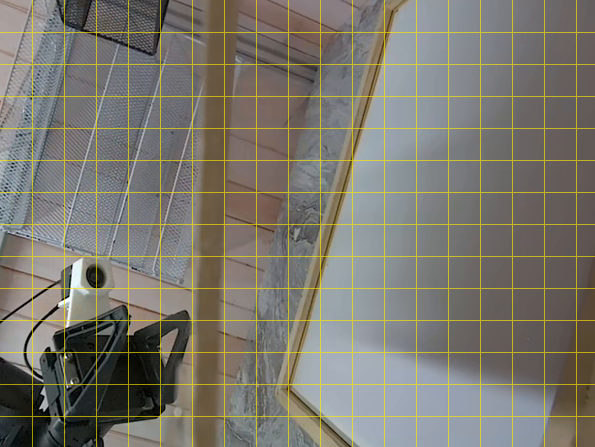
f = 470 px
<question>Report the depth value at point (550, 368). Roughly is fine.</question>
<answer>28 centimeters.</answer>
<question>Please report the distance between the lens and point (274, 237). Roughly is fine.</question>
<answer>77 centimeters.</answer>
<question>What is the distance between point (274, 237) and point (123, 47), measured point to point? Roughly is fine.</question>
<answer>35 centimeters.</answer>
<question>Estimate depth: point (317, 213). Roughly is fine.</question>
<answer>63 centimeters.</answer>
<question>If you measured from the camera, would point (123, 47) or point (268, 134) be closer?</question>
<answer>Point (123, 47).</answer>
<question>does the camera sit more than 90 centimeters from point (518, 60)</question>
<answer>No.</answer>
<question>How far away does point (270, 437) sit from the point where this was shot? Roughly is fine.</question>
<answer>56 centimeters.</answer>
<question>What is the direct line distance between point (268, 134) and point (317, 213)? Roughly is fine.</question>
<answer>27 centimeters.</answer>
